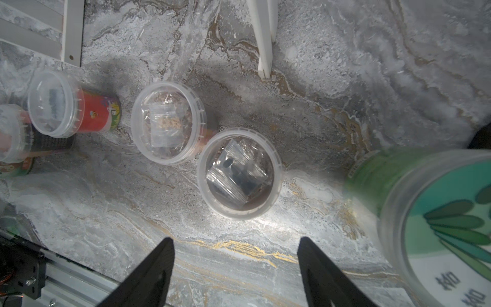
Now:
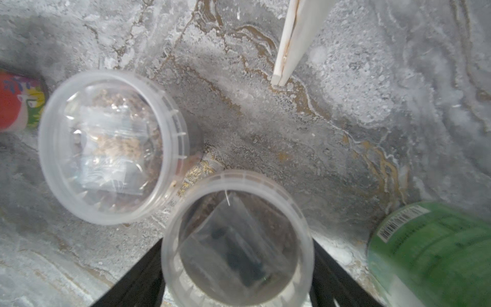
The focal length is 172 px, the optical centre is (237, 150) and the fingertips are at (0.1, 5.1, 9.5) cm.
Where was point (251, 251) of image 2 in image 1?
[247, 172]
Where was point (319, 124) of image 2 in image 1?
[297, 101]
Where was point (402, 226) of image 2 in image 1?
[361, 164]
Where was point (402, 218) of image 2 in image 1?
[363, 160]
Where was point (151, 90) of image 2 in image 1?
[184, 88]
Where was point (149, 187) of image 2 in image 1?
[185, 141]
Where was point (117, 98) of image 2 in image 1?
[166, 96]
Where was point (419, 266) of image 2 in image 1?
[362, 182]
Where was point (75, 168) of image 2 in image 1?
[147, 139]
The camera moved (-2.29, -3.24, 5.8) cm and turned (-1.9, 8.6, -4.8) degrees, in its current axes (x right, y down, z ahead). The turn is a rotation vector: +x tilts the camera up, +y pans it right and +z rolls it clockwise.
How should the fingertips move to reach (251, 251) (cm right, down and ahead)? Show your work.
Same point in image 1: (247, 172)
Lens distortion: small
Without the rotation = (247, 172) rotated by (1.9, -8.6, 4.8) degrees = (220, 166)
Disparity in y = 166 - 251 = -85 px
Pixels from centre = 166 - 150 = 16 px
Depth = (focal length · move down - pixels from centre · move ahead) / disparity = (172 · (-3.24) - 16 · 5.8) / (-85) = (-557.28 - 92.8) / (-85) = -650.08 / (-85) = 7.6 cm
Right of the camera ≈ 0.6 cm
Down from the camera ≈ 4.2 cm
From the fingertips = (right, down, depth) - fingertips = (0.6, 4.2, 7.6) - (0.1, 5.1, 9.5) = (0.5, -0.9, -1.9) cm
Would closing now pinch that exact spot? maybe
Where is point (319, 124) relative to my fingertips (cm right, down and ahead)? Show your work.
Same point in image 1: (297, 101)
Lens distortion: small
Without the rotation = (297, 101) rotated by (1.9, -8.6, 4.8) degrees = (274, 101)
Disparity in x = 274 - 319 = -45 px
Pixels from centre = 274 - 237 = 37 px
Depth = (focal length · move right - pixels from centre · move ahead) / disparity = (172 · (-2.29) - 37 · 5.8) / (-45) = (-393.88 - 214.6) / (-45) = -608.48 / (-45) = 13.5 cm
Right of the camera ≈ 6.4 cm
Down from the camera ≈ -1.8 cm
From the fingertips = (right, down, depth) - fingertips = (6.4, -1.8, 13.5) - (0.1, 5.1, 9.5) = (6.3, -6.9, 4.0) cm
Would closing now pinch that exact spot? no
